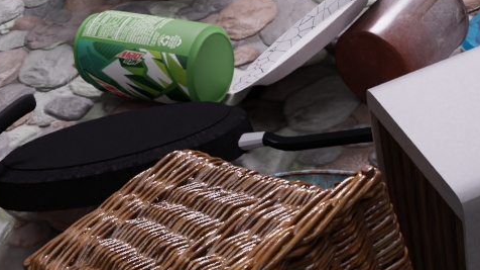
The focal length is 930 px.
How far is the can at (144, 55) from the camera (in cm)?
91.9
